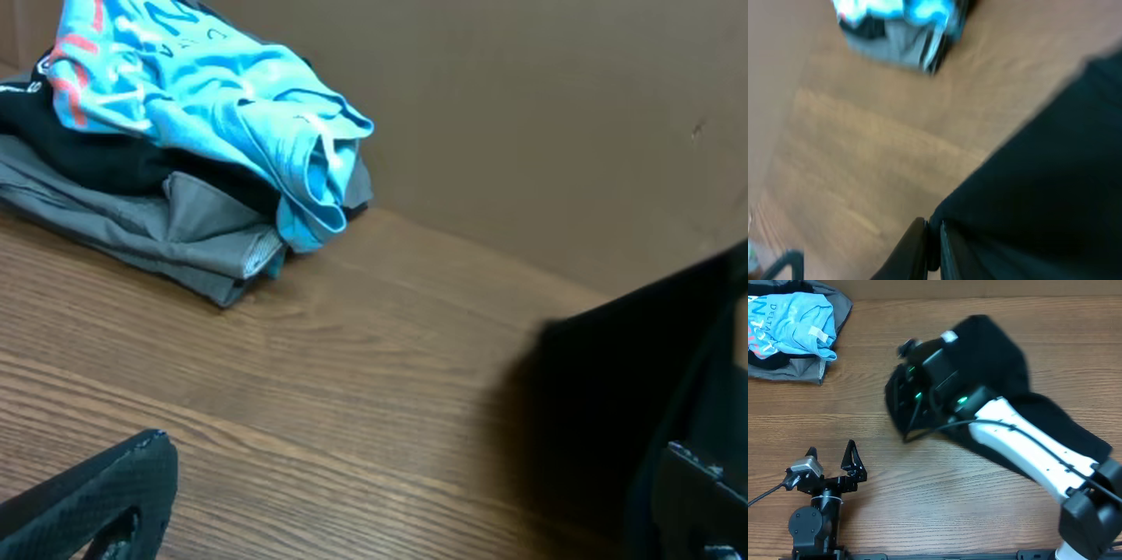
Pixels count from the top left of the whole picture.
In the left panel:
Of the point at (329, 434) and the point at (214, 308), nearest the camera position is the point at (329, 434).
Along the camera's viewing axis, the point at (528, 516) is 300 mm out.
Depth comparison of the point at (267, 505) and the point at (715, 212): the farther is the point at (715, 212).
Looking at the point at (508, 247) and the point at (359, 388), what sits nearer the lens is the point at (359, 388).
